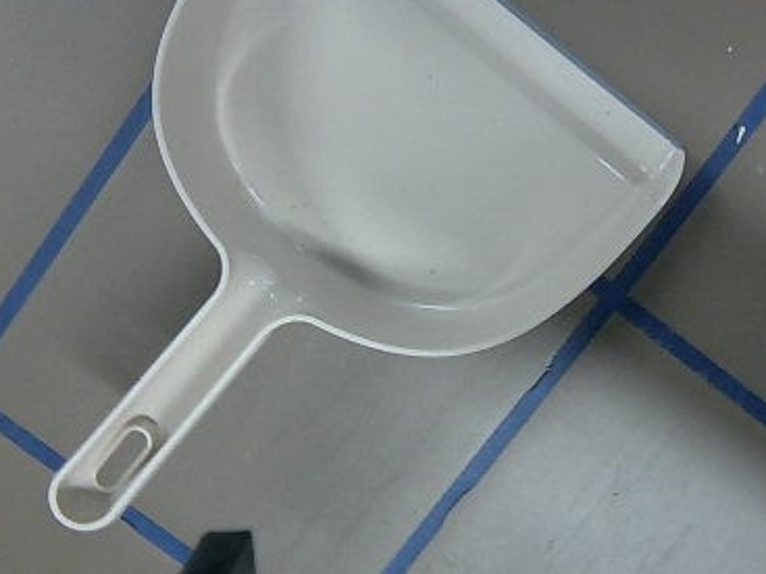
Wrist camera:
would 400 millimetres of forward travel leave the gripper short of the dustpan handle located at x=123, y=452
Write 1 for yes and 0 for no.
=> 0
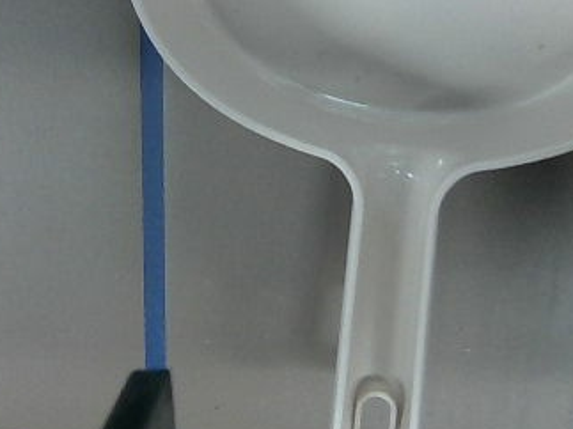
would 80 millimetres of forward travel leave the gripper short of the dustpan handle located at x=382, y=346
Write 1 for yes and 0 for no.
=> 1
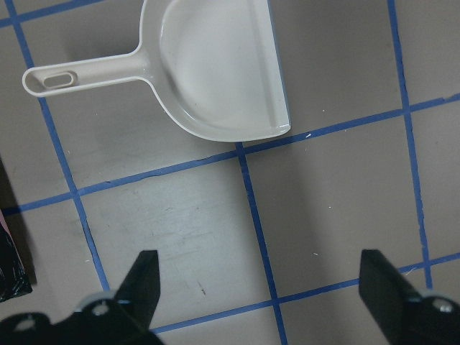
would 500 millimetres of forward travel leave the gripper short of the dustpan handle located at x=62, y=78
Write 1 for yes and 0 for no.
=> 0
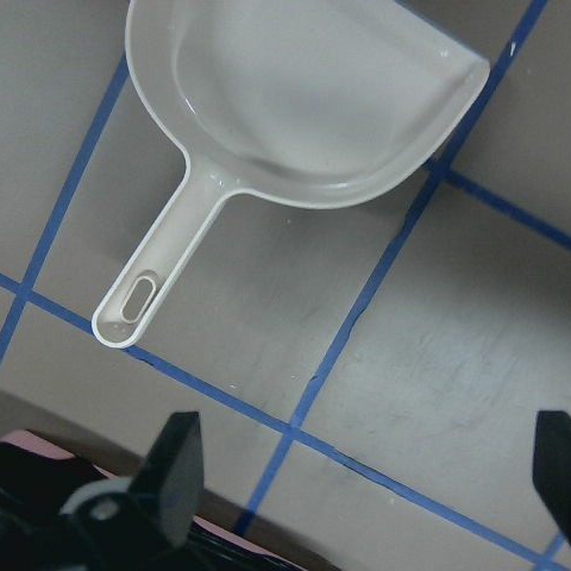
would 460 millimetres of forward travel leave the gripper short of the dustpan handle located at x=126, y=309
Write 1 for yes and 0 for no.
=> 0
